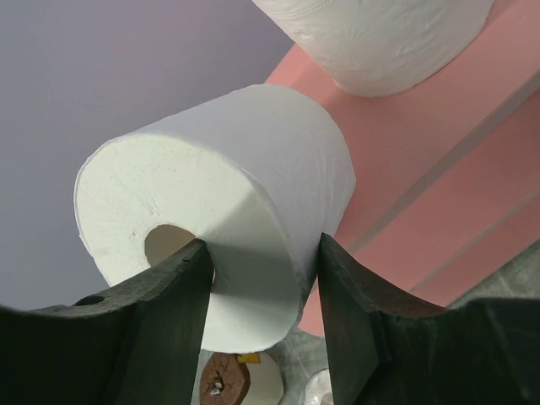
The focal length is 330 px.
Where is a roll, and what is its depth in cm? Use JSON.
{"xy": [246, 172], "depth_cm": 10.7}
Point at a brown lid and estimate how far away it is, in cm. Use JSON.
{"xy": [225, 377], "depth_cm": 57.9}
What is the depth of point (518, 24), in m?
0.18
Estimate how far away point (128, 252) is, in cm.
14.2
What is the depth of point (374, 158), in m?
0.21
